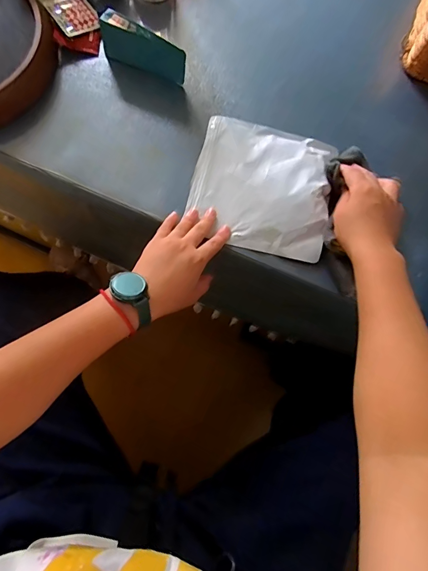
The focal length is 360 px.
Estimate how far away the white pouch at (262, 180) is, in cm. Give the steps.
Endpoints: (187, 198), (332, 236)
Actual size ≈ 19.6 cm
Size in the image = √((332 − 187)² + (236 − 198)²) = 150 px
Depth = focal length × actual size / size in the image = 360 × 19.6 / 150 = 47.0 cm
